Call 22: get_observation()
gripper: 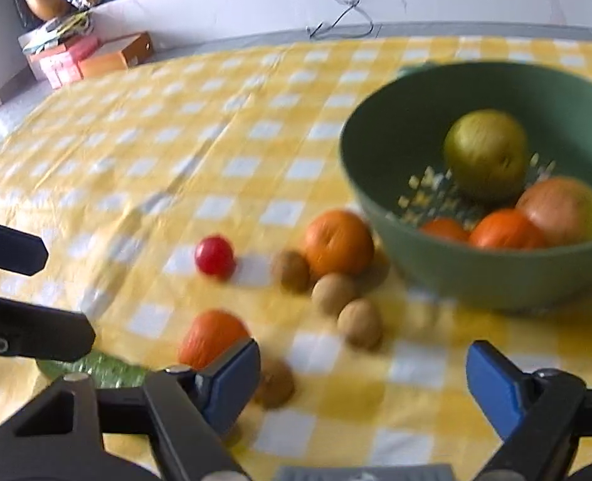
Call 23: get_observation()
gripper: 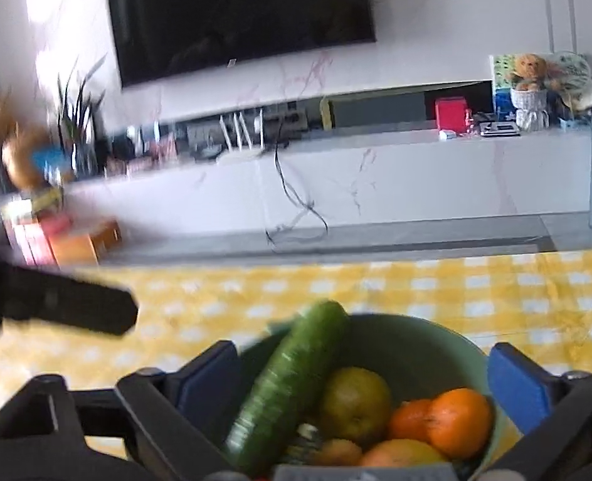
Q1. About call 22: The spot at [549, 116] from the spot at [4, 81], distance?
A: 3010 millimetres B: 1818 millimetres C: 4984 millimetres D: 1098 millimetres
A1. A

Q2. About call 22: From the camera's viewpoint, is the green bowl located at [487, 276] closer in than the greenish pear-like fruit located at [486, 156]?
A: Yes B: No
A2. A

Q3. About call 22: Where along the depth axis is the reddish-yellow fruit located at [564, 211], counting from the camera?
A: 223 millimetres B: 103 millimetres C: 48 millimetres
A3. A

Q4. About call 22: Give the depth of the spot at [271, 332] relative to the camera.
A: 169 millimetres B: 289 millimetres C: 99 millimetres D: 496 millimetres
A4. B

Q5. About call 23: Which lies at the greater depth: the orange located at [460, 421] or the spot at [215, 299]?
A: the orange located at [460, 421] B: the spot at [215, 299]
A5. B

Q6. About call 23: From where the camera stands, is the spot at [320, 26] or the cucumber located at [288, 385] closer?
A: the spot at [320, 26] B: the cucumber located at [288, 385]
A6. B

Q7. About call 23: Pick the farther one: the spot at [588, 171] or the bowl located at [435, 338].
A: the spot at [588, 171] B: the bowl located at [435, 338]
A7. A

